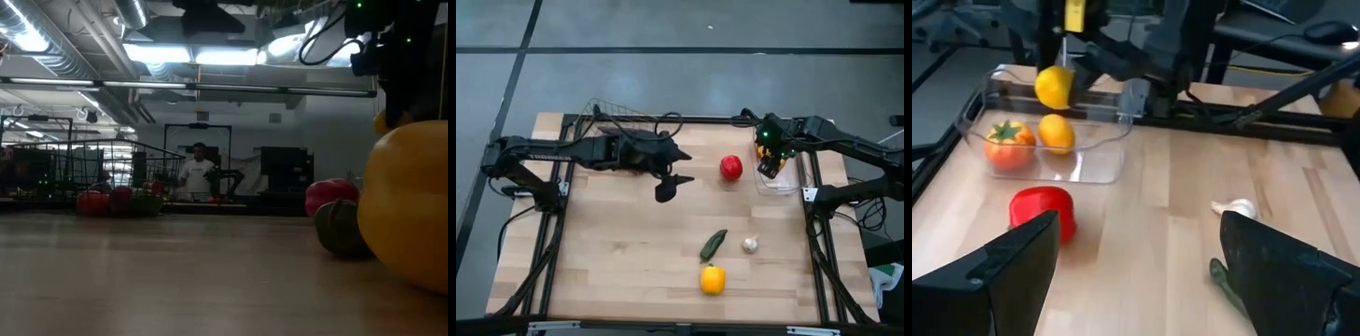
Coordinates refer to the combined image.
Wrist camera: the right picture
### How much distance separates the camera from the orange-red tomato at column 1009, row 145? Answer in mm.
Approx. 427 mm.

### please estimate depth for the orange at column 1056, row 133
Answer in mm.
Approx. 485 mm.

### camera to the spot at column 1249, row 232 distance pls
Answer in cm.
Approx. 8.7 cm.

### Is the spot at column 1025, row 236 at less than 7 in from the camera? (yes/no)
Yes.

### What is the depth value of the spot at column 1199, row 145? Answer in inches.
Approx. 22.4 in.

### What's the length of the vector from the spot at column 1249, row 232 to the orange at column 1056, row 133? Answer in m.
Approx. 0.436 m.

